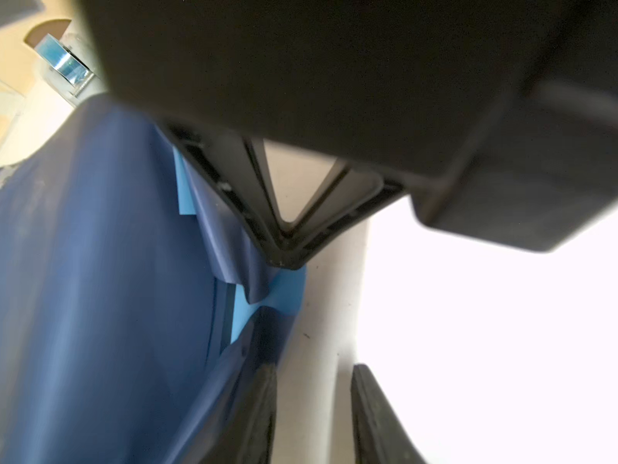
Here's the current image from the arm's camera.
Q1. Range to the point at (454, 316)?
A1. 11.2cm

Q2. Checking: how far is the point at (454, 316) from the point at (579, 254)?
A2. 5.4cm

Q3. is the point at (568, 420) closer than 6cm to the camera
A3. No

Q4. Along the viewing direction, how far away is the point at (579, 254)?
A4. 10.3cm

